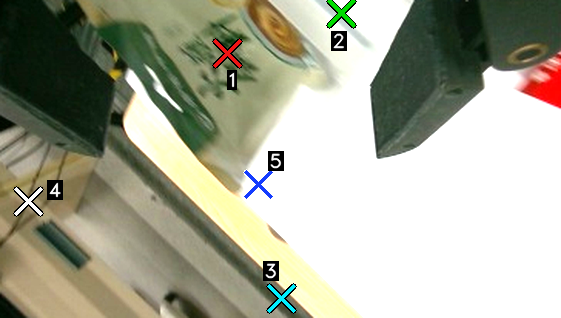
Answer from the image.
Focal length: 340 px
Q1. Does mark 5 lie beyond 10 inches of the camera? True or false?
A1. true

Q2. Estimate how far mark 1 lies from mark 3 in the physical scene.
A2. 53.7 inches

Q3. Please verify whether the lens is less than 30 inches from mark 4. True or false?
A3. false

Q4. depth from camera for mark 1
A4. 8.7 inches

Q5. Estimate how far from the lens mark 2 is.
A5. 10.3 inches

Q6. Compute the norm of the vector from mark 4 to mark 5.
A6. 47.2 inches

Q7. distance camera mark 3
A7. 55.6 inches

